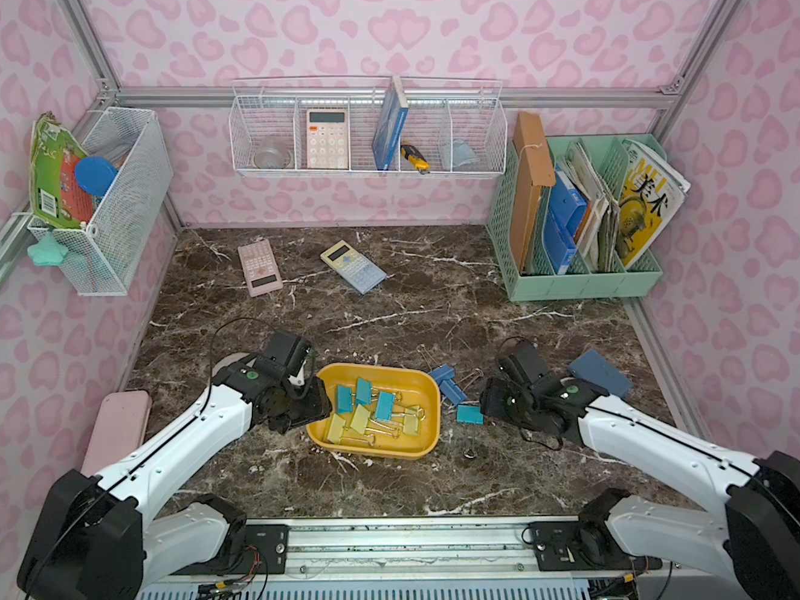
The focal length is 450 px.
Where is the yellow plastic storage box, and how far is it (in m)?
(392, 411), 0.887 m
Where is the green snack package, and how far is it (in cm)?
(56, 193), 71.6 cm
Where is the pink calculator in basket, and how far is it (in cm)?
(326, 130), 95.9 cm
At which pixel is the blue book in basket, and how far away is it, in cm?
(392, 116), 87.5 cm
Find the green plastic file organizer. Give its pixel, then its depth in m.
(573, 217), 0.975 m
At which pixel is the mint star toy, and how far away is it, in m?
(52, 253), 0.638 m
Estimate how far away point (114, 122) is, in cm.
92.7
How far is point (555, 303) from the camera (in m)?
1.07
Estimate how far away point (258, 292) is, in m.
1.09
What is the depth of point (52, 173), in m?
0.73
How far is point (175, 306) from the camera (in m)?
1.07
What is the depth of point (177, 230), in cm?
125.2
